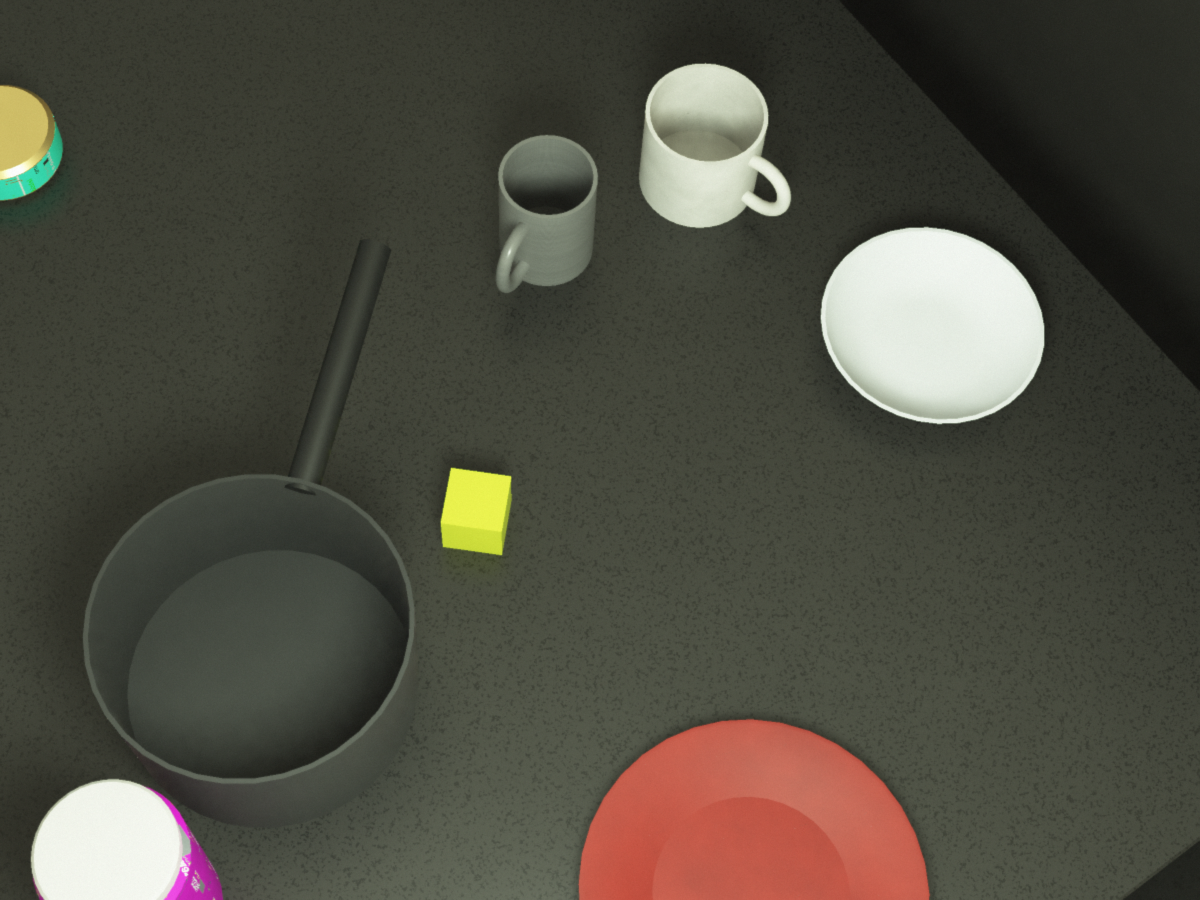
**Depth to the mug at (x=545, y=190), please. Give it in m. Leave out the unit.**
1.39

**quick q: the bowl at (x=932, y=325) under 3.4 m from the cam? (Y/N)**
Y

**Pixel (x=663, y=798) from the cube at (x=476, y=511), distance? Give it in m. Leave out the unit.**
0.23

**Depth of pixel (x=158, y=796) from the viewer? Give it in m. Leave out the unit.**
1.07

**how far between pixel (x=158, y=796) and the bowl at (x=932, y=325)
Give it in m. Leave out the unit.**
0.65

